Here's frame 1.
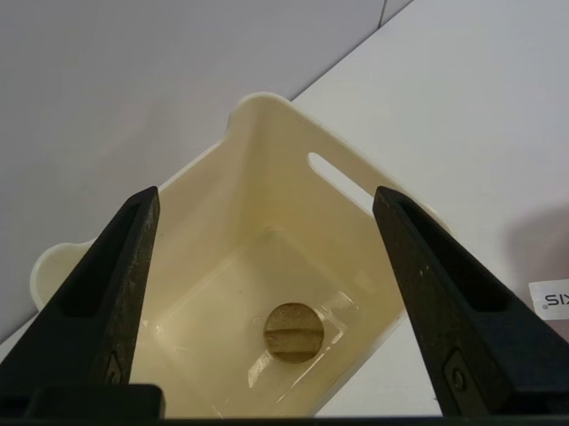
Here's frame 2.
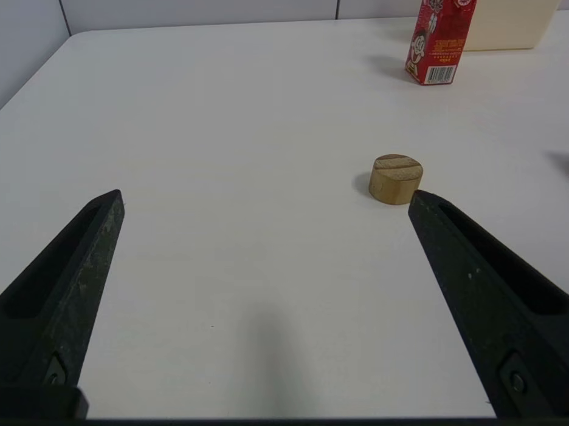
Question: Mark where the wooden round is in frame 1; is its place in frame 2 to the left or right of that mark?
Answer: Right

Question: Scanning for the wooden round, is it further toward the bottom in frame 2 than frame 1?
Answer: No

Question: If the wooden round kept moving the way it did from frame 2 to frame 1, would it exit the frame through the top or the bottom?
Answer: The bottom

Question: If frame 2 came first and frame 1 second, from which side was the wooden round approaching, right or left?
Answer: Right

